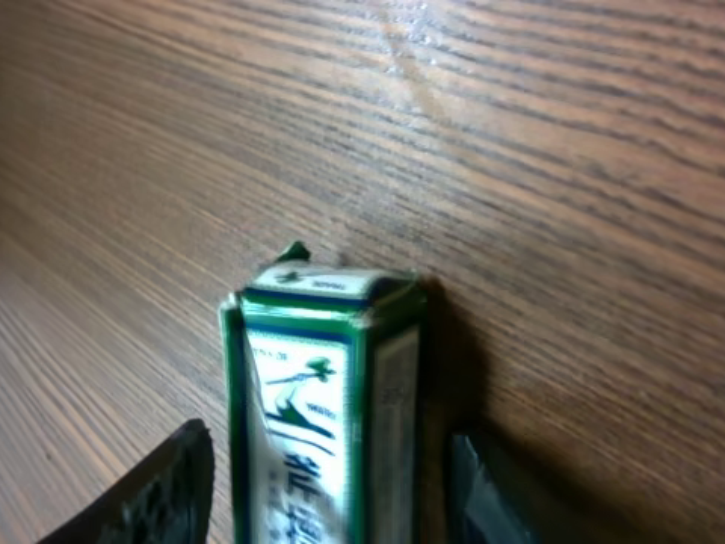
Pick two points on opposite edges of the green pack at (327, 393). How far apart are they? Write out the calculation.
Physical span ≈ 3.5 cm
Opposite edges: (228, 393), (416, 393)
Apparent span = 416 − 228 = 188 px
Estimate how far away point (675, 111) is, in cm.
7.3
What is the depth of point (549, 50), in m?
0.081
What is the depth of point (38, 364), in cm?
19.7
